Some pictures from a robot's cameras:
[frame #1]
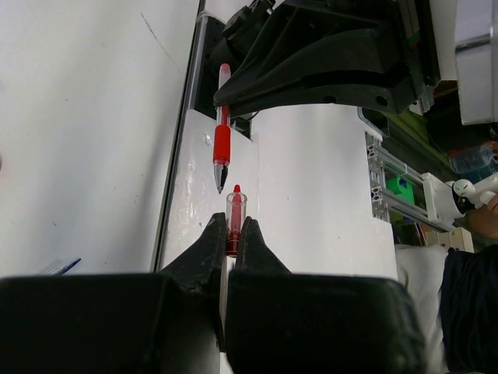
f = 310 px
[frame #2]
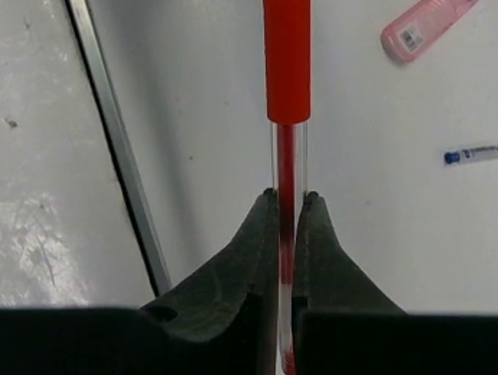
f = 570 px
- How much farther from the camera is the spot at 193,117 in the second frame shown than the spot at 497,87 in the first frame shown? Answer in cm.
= 25
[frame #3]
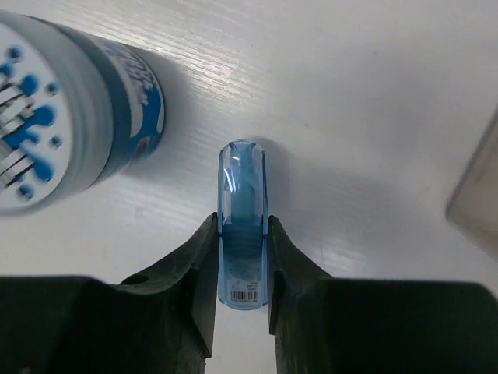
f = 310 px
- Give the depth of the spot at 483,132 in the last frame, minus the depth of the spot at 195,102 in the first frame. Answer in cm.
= -32
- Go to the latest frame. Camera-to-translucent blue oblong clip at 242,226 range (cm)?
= 14
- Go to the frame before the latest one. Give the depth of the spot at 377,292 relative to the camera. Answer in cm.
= 8
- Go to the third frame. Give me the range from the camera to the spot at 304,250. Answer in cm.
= 17
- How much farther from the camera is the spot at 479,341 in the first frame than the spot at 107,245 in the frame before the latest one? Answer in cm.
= 49
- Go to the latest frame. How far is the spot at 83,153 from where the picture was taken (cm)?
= 9
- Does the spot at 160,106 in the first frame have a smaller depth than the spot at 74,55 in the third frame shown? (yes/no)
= No
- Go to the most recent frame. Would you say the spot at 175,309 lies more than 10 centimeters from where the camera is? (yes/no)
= No
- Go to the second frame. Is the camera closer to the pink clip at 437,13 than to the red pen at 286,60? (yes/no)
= No
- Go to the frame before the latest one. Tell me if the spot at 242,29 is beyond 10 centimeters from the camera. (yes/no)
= Yes
